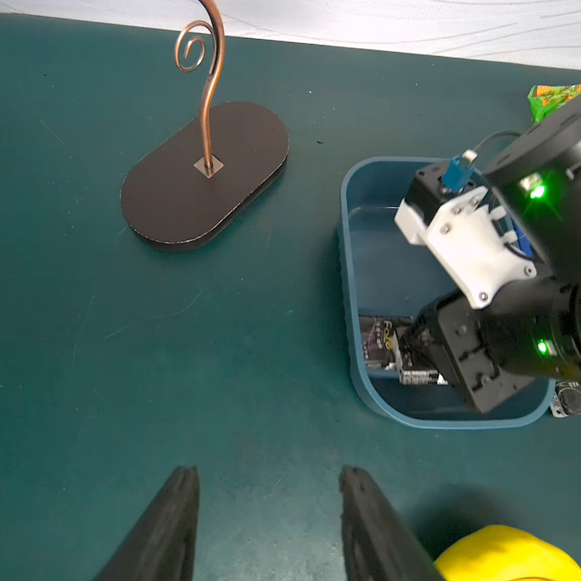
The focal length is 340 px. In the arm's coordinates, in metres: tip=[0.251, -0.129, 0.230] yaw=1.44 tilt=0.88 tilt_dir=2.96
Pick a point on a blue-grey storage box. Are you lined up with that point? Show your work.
Blue-grey storage box: at (347, 237)
Going straight down, the gripper lands at: (255, 466)
Gap right in the picture: about 0.077 m
Gap up in the picture: about 0.175 m
Picture right, in the arm's axes = (cos(yaw), sin(yaw)) = (cos(1.44), sin(1.44)) = (0.130, 0.991)
Picture up, in the arm's axes = (-sin(yaw), cos(yaw)) = (-0.991, 0.130)
Move = gap right * picture right + gap up * picture up = 0.077 * (0.130, 0.991) + 0.175 * (-0.991, 0.130) = (-0.163, 0.099) m
New position = tip + move = (0.251, -0.129) + (-0.163, 0.099) = (0.088, -0.030) m
Distance to move = sqrt((-0.163)^2 + 0.099^2) = 0.191 m
Lined up (within 0.02 m)? 0.191 >= 0.02, so no
